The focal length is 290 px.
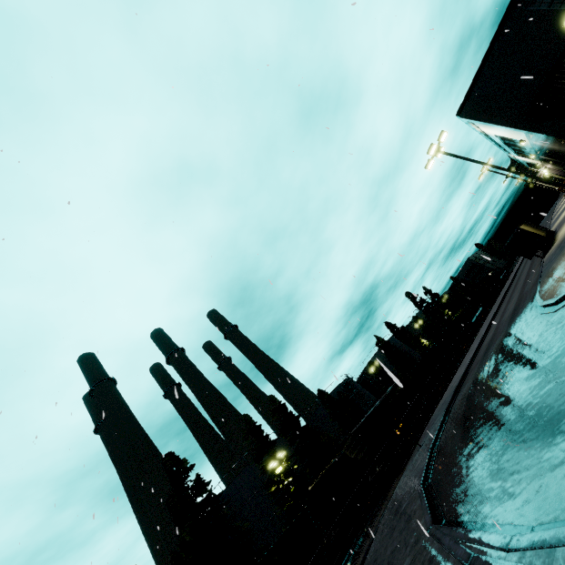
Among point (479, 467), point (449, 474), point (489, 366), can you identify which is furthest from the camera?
point (489, 366)

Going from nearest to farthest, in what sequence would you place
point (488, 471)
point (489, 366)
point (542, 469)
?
point (542, 469) → point (488, 471) → point (489, 366)

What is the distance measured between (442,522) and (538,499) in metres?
5.17

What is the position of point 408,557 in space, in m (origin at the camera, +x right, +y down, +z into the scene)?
(4.26, 9.25, 9.87)

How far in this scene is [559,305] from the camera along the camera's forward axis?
1403cm

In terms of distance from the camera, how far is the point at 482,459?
10.4 metres

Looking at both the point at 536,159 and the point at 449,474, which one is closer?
the point at 449,474

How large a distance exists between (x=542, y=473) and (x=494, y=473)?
110 inches

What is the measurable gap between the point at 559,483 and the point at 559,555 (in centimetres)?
212

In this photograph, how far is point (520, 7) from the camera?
1222 centimetres

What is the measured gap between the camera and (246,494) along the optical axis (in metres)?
35.7

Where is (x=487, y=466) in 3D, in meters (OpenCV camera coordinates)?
(6.74, 6.04, 9.64)

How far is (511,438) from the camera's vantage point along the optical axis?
9246 millimetres

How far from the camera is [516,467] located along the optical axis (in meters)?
7.77

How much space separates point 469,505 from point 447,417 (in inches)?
654

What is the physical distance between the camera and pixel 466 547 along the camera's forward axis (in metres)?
6.78

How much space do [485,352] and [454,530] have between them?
957 inches

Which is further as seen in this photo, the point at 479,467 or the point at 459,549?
the point at 479,467

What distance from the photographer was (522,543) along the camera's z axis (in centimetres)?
503

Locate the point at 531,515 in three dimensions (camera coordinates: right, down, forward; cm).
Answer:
(499, 466, 588)

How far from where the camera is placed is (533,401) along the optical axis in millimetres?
9571

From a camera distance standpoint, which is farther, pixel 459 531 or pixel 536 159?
pixel 536 159

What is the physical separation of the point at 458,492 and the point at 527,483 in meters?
4.79
